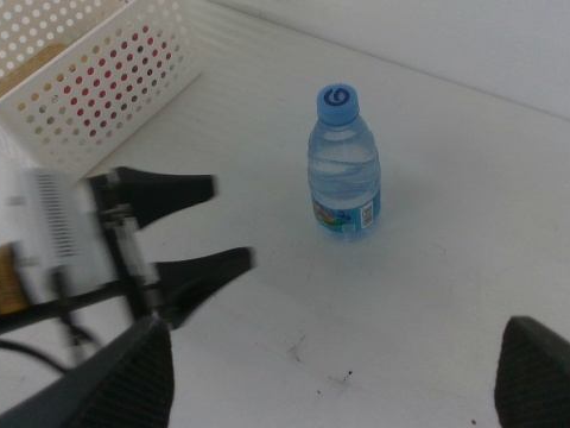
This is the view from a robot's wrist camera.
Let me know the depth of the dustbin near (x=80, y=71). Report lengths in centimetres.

53.6 cm

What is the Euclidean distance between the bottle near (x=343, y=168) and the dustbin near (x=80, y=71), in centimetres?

28.5 cm

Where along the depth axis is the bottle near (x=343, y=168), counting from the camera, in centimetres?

44.4 cm

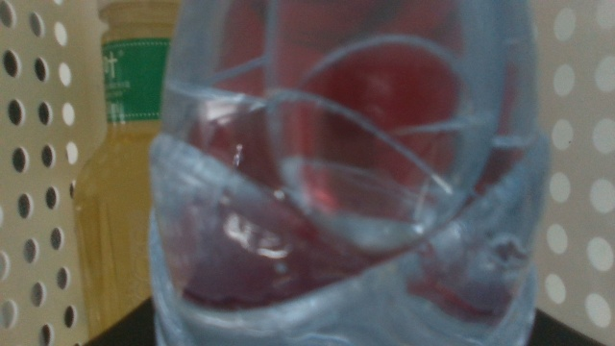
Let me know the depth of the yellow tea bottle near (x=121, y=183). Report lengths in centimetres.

19.8 cm

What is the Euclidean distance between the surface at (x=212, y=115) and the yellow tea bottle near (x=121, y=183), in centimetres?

5.6 cm

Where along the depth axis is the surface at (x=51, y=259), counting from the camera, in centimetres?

20.7 cm

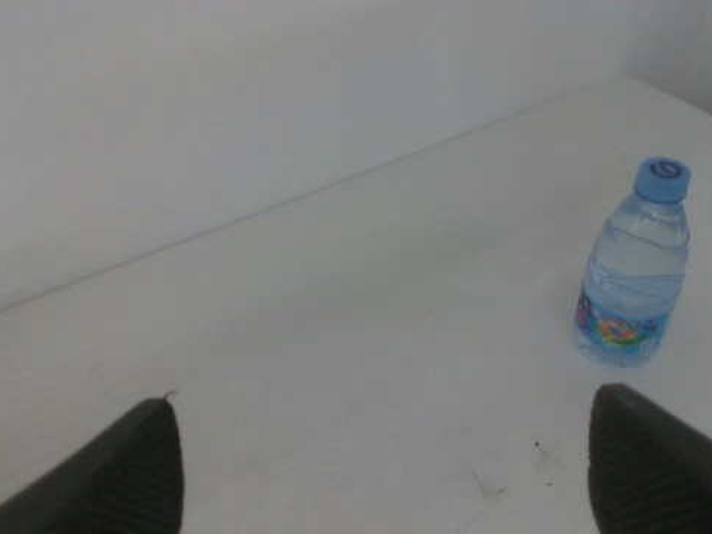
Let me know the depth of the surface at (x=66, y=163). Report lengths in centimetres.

56.8 cm

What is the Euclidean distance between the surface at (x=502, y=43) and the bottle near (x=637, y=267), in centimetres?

38.2 cm

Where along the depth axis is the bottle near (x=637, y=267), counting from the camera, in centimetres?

44.0 cm

